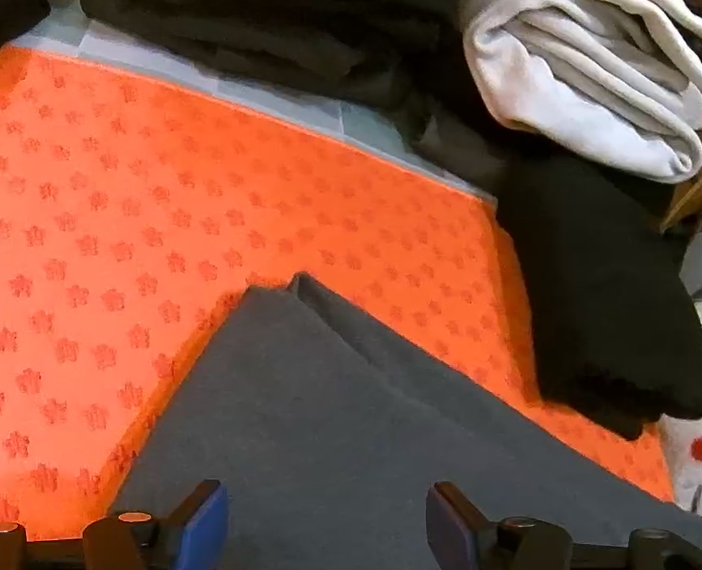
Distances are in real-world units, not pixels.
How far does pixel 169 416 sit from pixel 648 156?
0.433m

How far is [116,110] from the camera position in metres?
0.327

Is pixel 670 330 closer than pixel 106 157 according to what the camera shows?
No

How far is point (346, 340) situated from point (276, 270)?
59 mm

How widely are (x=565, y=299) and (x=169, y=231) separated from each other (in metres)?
0.250

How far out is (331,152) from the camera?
1.350 feet

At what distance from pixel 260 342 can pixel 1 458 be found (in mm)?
123

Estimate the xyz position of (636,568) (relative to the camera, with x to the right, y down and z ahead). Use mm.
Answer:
(44, 42, 77)

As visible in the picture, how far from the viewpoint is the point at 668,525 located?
0.360 metres

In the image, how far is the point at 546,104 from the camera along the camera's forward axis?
1.354ft

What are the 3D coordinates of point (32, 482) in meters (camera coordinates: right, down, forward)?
(-0.123, 0.074, 0.202)

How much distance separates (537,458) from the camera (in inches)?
12.90

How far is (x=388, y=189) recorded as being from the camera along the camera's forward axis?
42.2 centimetres

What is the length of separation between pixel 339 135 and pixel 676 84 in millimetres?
292

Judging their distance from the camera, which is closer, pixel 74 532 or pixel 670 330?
pixel 74 532

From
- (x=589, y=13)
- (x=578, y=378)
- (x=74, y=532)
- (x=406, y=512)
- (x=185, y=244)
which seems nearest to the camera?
(x=74, y=532)

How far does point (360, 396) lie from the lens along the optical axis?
0.283 meters

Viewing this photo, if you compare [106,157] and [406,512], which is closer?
[406,512]

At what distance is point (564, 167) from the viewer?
44.1 centimetres

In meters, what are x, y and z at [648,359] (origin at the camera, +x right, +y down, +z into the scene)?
(0.202, 0.047, 0.375)

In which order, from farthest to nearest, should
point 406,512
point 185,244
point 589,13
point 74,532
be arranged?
1. point 589,13
2. point 185,244
3. point 406,512
4. point 74,532

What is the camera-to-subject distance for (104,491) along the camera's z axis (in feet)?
0.711

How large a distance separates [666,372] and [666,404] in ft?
0.094
